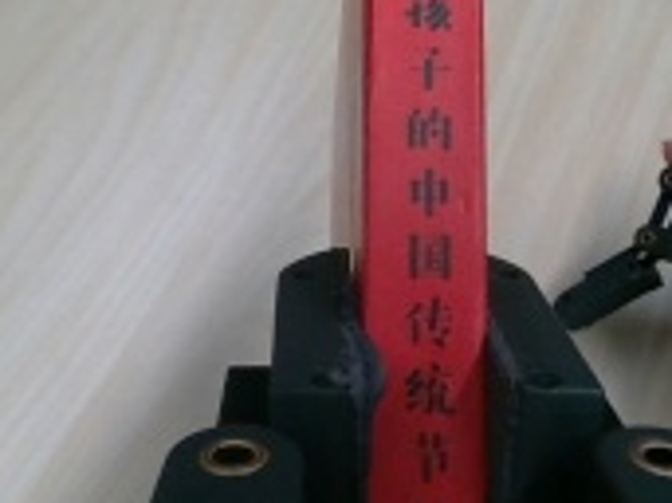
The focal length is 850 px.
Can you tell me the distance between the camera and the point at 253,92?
1.278ft

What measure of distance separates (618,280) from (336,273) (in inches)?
9.03

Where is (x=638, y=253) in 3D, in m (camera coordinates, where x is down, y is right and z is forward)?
(0.001, 0.110, 0.311)

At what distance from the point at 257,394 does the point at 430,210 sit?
0.027 metres

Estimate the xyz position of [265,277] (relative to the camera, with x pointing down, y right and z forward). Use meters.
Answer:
(0.010, -0.029, 0.343)

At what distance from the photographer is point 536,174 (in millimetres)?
370

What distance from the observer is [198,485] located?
0.222 ft

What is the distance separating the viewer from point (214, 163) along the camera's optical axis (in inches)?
14.55

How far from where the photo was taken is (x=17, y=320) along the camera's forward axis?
13.06 inches

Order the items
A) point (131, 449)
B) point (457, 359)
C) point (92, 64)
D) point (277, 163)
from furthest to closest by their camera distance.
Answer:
point (92, 64) > point (277, 163) > point (131, 449) > point (457, 359)

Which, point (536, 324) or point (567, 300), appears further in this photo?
point (567, 300)

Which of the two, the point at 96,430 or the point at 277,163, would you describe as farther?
the point at 277,163

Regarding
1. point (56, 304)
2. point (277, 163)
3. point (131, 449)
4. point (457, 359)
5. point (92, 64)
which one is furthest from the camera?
point (92, 64)

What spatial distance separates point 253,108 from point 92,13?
0.326 ft

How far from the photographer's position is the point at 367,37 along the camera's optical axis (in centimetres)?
9.1

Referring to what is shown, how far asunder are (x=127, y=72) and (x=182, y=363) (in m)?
0.149

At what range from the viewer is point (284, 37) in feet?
1.332

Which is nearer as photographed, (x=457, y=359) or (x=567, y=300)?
(x=457, y=359)

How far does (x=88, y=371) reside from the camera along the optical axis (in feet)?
1.055

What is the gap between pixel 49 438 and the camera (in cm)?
30.9

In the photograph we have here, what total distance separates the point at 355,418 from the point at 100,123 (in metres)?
0.328

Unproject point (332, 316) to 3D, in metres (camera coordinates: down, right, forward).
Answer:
(0.007, 0.000, 0.092)

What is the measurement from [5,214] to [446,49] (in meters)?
0.304
